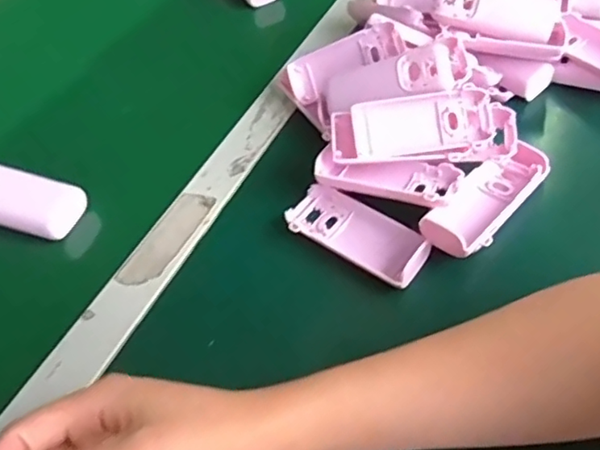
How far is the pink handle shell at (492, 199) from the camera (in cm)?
43.1
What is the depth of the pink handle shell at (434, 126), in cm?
45.0
